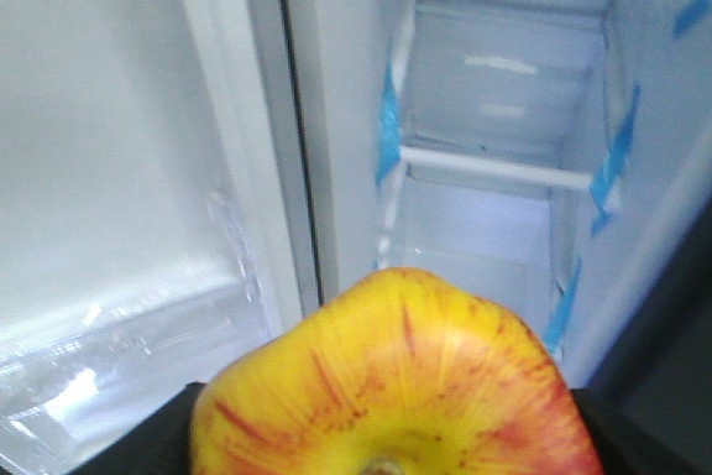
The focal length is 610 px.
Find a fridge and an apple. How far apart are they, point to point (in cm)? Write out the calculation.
Fridge: at (215, 161), depth ≈ 46.5 cm
Apple: at (399, 445), depth ≈ 9.1 cm
Gap in the image plane ≈ 17.9 cm
Depth gap = 46.5 − 9.1 = 37.4 cm
Straight-line distance = √(gap in the image plane² + depth gap²) = √(17.9² + 37.4²) = 41.5 cm
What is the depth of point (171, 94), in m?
0.419
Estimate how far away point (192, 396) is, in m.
0.106
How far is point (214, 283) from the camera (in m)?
0.529
